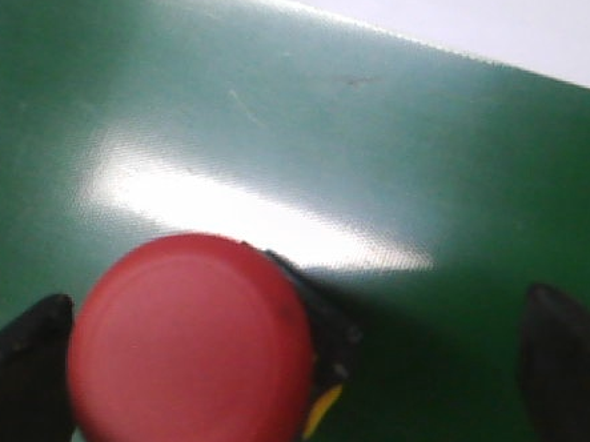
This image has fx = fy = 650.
distance from fingertips to the red button (centimetres):
3.3
